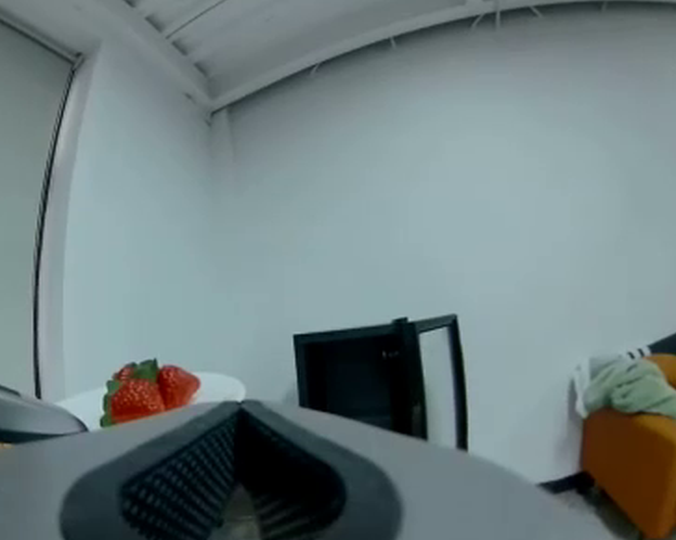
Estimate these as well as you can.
Estimate how far the strawberries at [143, 390] lies from the point at [455, 299] in the physical scene. [metres] A rough figure will do.

1.5 m.

Estimate how far the point at [504, 225] lies from the point at [247, 344] in the physical scene. [metres] A rough figure will do.

1.5 m.

Estimate how far the point at [60, 223] lies from the point at [25, 73] in the physical scene. [metres] A rough figure will do.

0.8 m.

